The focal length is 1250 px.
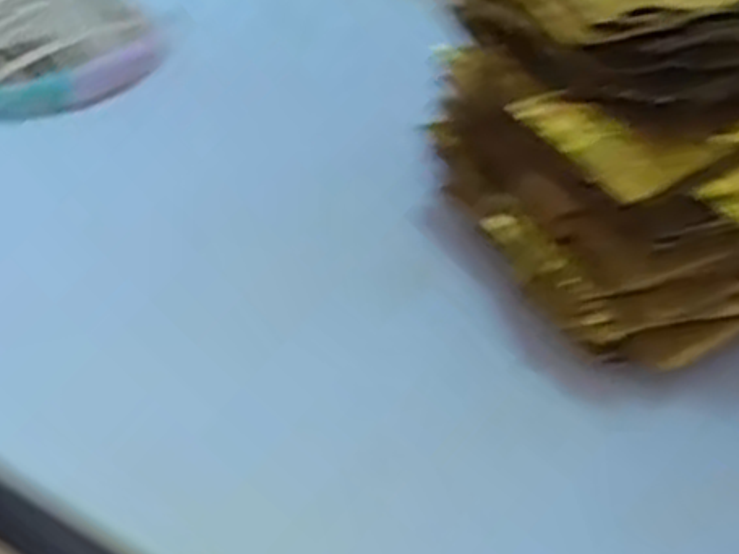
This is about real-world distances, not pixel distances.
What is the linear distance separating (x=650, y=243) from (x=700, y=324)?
0.115ft

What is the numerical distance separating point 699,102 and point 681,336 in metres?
0.087

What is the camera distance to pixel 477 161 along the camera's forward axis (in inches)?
19.18

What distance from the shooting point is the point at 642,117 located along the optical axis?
0.419 metres

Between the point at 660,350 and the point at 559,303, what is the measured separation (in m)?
0.041

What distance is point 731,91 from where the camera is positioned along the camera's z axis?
0.404 m

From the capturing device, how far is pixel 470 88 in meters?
0.482

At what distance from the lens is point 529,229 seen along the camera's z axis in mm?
460

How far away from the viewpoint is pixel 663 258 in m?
0.439

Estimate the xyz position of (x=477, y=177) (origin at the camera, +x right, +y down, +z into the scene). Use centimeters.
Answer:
(4.3, -3.9, 48.9)

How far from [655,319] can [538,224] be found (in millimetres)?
62

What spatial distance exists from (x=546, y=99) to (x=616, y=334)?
0.087 m

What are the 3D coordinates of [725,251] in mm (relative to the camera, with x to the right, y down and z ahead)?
(126, -9, 438)

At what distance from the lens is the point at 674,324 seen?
43.5 cm

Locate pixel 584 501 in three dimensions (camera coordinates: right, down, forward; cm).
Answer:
(10.1, 10.5, 57.8)

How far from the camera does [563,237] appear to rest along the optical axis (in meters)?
0.459

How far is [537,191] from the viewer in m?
0.470
